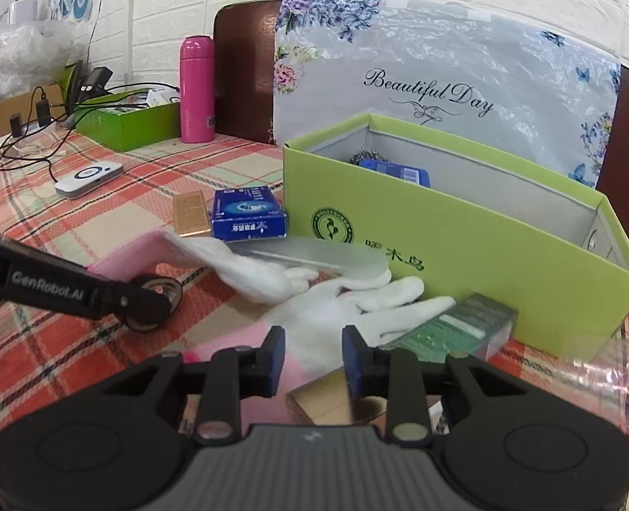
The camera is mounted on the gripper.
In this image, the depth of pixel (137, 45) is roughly 65 cm.
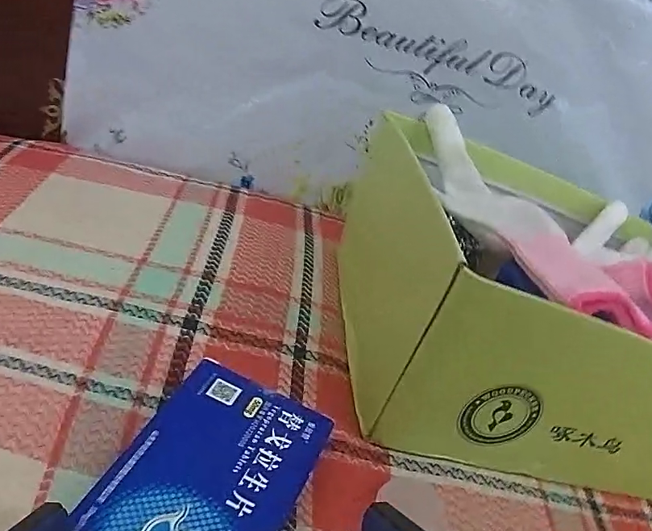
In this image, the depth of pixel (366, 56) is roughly 38 cm.
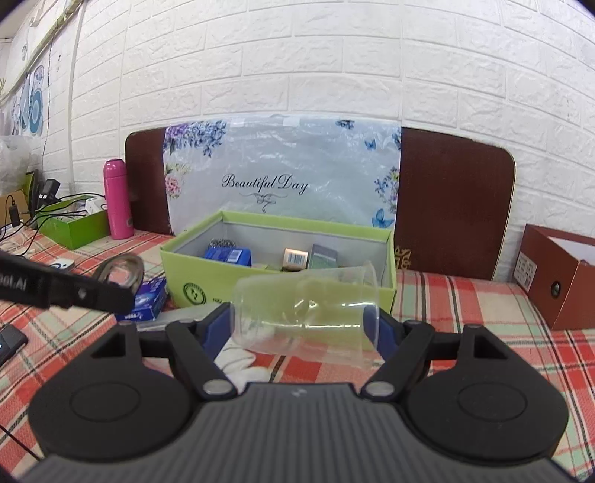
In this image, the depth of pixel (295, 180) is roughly 47 cm.
